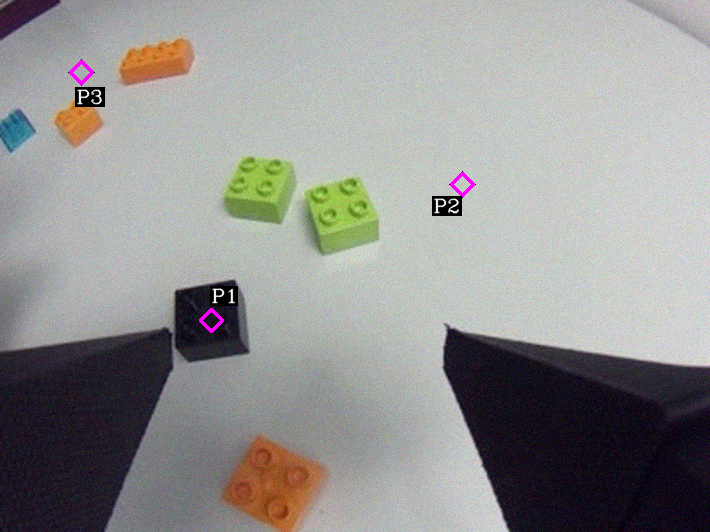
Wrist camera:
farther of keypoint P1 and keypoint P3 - keypoint P3
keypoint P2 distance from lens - 26.0cm
